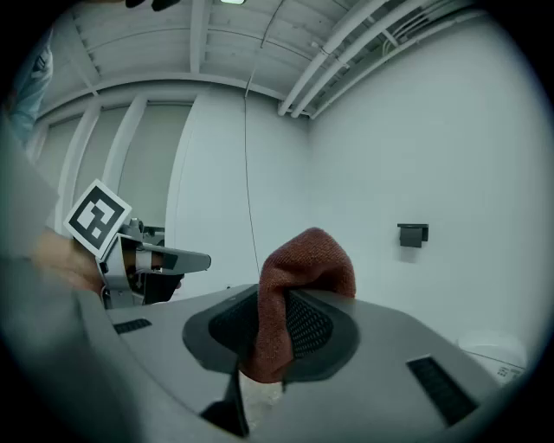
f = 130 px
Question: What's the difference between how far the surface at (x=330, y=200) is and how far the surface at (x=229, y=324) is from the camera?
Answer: Approx. 125.1 centimetres

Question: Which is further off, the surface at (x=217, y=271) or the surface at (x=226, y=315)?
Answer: The surface at (x=217, y=271)

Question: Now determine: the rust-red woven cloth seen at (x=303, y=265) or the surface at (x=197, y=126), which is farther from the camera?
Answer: The surface at (x=197, y=126)

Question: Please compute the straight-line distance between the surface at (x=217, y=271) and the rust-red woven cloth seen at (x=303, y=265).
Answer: Approx. 134.2 centimetres

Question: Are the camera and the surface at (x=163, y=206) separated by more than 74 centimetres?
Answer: Yes

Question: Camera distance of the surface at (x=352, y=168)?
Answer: Approx. 104.8 centimetres

